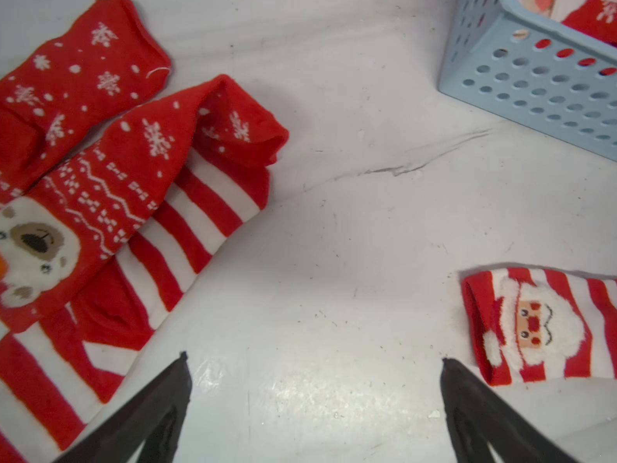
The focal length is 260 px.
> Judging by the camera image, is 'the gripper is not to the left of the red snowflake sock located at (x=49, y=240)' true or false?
True
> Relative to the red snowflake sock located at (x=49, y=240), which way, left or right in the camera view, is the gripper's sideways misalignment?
Right
